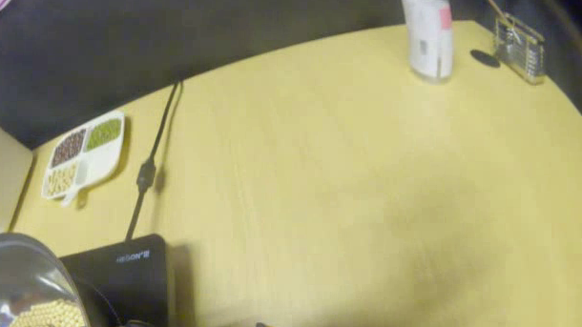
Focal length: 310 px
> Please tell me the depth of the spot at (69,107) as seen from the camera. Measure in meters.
0.409
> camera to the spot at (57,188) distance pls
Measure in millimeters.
327
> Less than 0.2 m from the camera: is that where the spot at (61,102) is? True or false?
false
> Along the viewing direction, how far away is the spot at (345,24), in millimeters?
469
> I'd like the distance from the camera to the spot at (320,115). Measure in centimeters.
36.2
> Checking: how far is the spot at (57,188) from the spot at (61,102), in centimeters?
18.6
